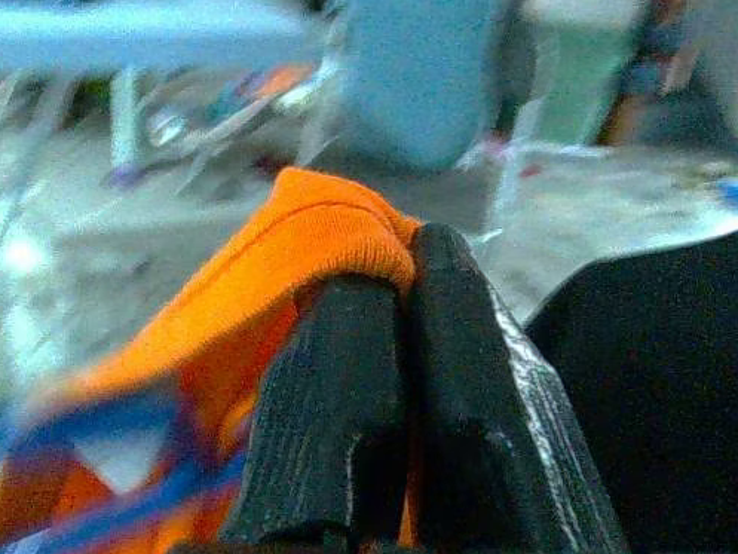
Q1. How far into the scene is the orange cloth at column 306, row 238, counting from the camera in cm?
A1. 8

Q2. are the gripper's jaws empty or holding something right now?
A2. they're holding a piece of fabric.

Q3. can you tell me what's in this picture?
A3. a black two-fingered gripper is holding a piece of orange ribbed fabric with blue stripes below, in front of a blurry, cluttered room.

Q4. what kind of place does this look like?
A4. a cluttered, blurry indoor room

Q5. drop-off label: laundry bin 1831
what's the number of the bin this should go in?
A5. bin 1831

